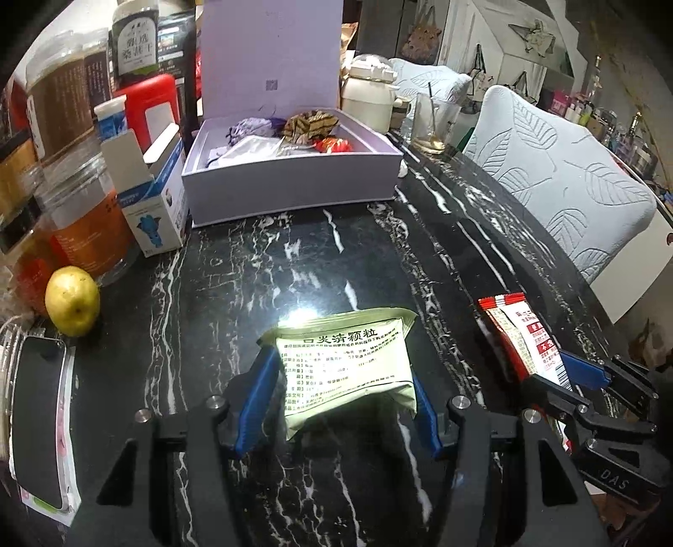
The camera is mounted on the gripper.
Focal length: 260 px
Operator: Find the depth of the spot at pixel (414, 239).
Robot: Estimated at 24.2 centimetres.
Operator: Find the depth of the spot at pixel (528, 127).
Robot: Estimated at 35.3 centimetres.
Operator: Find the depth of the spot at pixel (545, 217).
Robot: Estimated at 35.3 centimetres.
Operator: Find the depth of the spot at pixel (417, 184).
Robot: Estimated at 32.4 centimetres.
